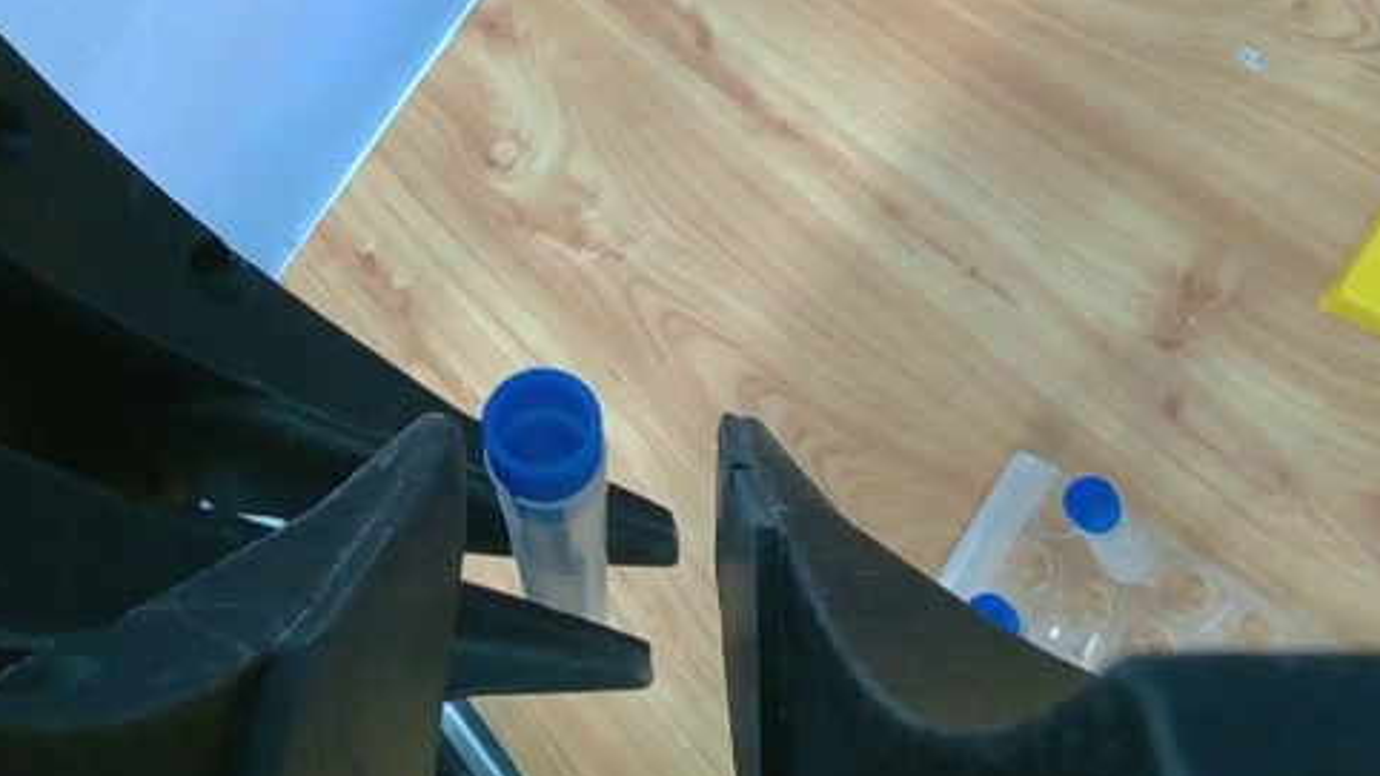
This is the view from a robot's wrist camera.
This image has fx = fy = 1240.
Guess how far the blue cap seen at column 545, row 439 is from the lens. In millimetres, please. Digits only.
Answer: 136
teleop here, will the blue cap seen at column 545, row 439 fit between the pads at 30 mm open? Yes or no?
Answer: yes
